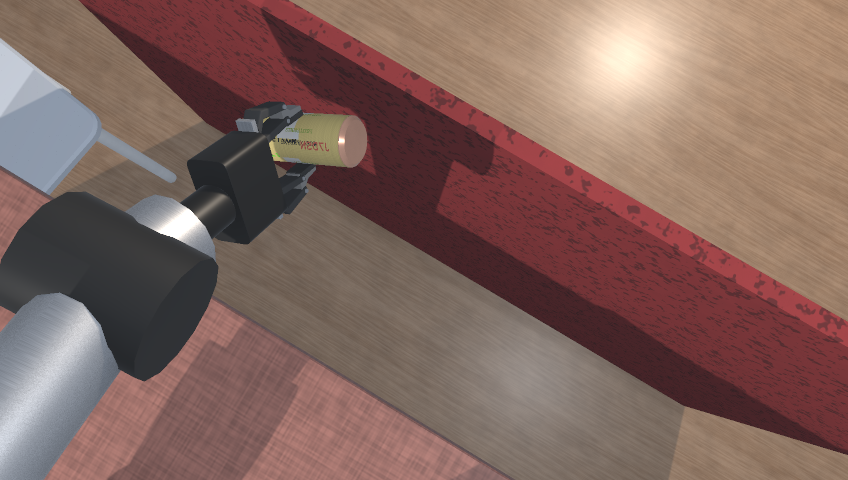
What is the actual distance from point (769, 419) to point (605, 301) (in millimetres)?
436

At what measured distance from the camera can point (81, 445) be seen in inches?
33.69

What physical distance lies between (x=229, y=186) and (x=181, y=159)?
1.323 m

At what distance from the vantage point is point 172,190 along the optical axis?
5.890ft

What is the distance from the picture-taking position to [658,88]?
6.051ft

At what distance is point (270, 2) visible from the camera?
0.619 metres

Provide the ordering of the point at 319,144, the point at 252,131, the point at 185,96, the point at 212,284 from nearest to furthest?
the point at 212,284
the point at 252,131
the point at 319,144
the point at 185,96

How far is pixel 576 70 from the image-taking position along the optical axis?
6.066 feet

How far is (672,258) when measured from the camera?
0.626 metres

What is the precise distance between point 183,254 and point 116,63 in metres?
1.586

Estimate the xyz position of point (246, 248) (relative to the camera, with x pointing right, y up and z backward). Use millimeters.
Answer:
(-474, -23, -1777)

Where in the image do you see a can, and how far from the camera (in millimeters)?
(321,140), 667 millimeters

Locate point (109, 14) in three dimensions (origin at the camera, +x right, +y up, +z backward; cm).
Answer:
(-51.7, 37.1, -109.4)

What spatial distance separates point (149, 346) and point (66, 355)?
0.176 feet

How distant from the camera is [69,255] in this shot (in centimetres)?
46.5

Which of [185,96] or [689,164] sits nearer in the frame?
[185,96]

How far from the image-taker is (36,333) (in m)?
0.445

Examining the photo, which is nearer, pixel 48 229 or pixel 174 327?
pixel 48 229
